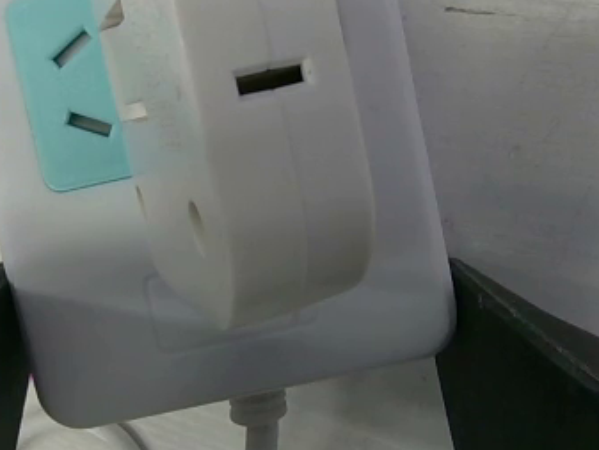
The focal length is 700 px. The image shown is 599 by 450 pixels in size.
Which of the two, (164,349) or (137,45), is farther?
(164,349)

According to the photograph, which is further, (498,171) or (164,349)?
(498,171)

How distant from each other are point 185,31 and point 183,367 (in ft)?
0.217

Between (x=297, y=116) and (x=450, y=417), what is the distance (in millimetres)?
81

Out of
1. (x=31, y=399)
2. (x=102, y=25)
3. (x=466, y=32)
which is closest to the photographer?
(x=102, y=25)

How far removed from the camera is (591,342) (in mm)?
102

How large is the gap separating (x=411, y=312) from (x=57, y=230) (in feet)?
0.210

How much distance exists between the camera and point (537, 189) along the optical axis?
144 mm

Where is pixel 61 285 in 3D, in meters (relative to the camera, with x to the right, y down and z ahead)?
(-0.042, 0.011, 0.120)

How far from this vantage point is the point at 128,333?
122 millimetres

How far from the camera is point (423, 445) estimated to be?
0.166m

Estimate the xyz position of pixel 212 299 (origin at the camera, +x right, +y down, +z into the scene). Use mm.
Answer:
(-12, 10, 94)

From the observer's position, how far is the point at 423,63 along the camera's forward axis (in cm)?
14.6

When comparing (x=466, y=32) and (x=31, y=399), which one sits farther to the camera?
(x=31, y=399)

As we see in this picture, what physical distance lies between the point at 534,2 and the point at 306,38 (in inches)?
2.89

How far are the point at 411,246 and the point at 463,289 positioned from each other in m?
0.013

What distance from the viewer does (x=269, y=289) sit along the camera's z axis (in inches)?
3.42

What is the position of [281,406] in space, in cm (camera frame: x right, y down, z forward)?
(-0.4, 3.5, 13.9)

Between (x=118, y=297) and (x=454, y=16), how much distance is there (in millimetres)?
86

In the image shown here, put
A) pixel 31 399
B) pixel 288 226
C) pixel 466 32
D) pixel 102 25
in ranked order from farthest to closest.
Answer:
pixel 31 399, pixel 466 32, pixel 102 25, pixel 288 226

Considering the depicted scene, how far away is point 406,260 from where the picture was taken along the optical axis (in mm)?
126

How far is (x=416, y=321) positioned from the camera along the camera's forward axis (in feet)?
0.419

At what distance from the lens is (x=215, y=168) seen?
0.265 ft
